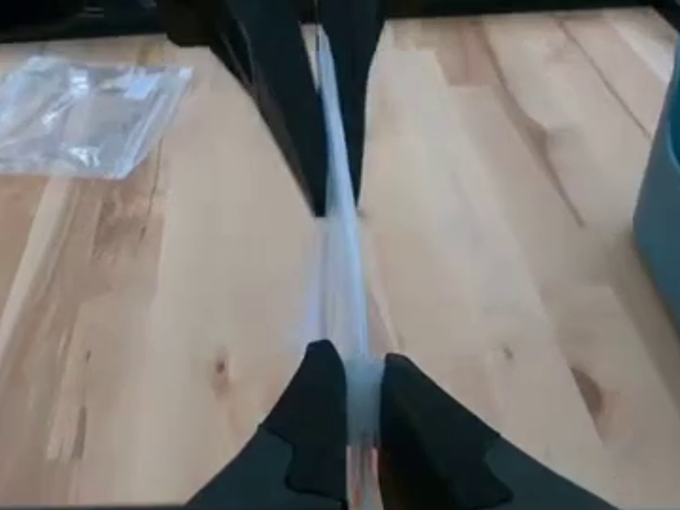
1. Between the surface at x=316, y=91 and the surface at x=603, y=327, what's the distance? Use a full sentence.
The surface at x=316, y=91 and the surface at x=603, y=327 sit about 27.6 cm from each other.
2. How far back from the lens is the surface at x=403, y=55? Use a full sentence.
Measured from the camera, the surface at x=403, y=55 is 53.9 cm away.
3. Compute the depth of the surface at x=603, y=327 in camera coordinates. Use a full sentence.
The camera is separated from the surface at x=603, y=327 by 34.4 cm.
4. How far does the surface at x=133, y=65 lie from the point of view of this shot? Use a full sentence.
The surface at x=133, y=65 is at a depth of 52.3 cm.
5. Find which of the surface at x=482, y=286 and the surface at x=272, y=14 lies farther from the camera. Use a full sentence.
Between the surface at x=272, y=14 and the surface at x=482, y=286, the one that lies farther from the camera is the surface at x=482, y=286.
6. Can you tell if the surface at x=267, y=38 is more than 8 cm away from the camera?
yes
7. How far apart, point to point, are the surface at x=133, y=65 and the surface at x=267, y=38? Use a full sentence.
The distance from the surface at x=133, y=65 to the surface at x=267, y=38 is 45.0 cm.
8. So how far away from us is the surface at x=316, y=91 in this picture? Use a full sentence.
The distance between the lens and the surface at x=316, y=91 is 12.4 cm.
